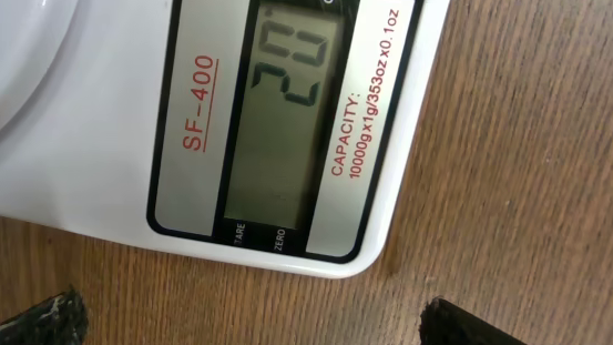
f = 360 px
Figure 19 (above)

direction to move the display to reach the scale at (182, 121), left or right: left
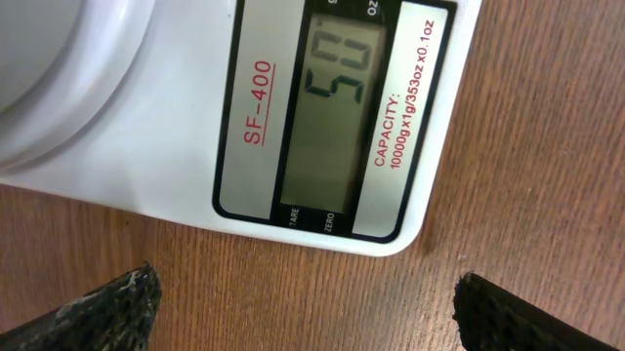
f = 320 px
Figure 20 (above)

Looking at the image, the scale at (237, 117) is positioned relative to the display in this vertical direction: down.
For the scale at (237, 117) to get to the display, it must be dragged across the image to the right.
